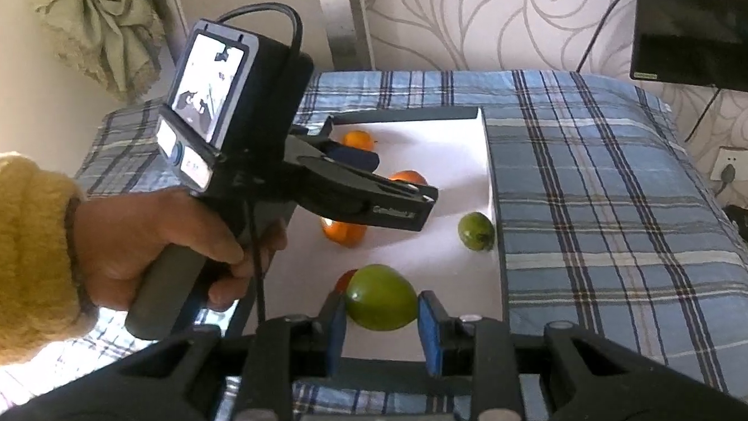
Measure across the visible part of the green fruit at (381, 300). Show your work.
Physical size ≈ 2.4 cm
Edge pixels: (381, 264), (381, 330)
Apparent size = 330 − 264 = 66 px
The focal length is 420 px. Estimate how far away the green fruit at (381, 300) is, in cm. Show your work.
Distance from the camera = focal length × physical size / apparent size = 420 × 2.4 / 66 = 15.3 cm
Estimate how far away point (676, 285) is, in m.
0.26
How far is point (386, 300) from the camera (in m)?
0.14
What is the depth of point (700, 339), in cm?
21.8
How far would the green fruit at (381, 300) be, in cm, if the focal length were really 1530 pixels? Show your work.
Distance from the camera = focal length × physical size / apparent size = 1530 × 2.4 / 66 = 55.6 cm
